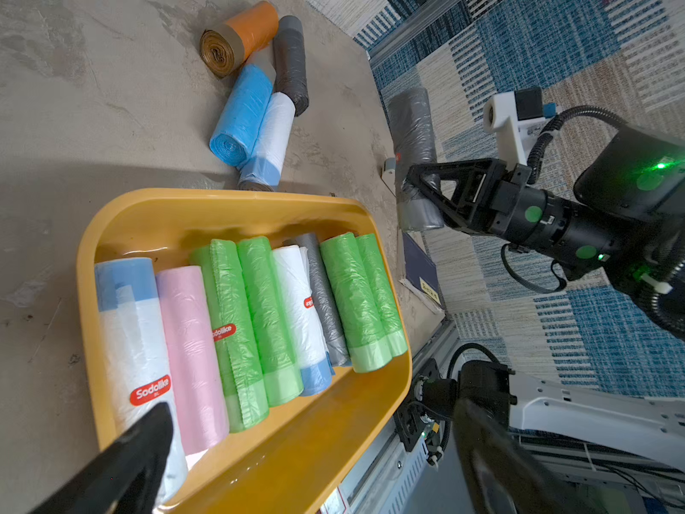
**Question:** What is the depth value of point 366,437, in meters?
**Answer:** Looks like 0.297 m.

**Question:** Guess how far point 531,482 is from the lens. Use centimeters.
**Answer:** About 6.8 cm from the camera.

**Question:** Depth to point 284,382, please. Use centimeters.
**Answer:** Around 26.5 cm.

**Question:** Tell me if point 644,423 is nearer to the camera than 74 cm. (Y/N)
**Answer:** Y

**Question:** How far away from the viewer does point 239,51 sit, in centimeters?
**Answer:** Depth: 32.9 cm.

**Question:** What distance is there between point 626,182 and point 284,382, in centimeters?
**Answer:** Just about 33.9 cm.

